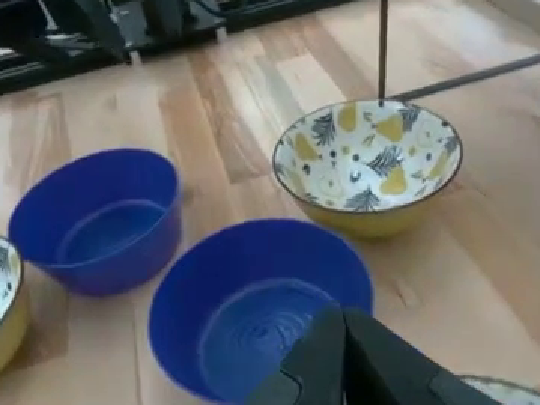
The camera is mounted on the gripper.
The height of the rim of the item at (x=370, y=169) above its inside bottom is 4.7 centimeters.
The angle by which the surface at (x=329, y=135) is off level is 67 deg.
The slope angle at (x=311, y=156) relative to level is 63 deg.
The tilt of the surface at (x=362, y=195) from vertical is 80 deg.
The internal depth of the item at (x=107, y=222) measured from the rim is 4.5 centimeters.
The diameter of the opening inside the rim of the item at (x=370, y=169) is 11.2 centimeters.
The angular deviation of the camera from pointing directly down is 49 deg.
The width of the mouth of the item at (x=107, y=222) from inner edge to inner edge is 11.0 centimeters.
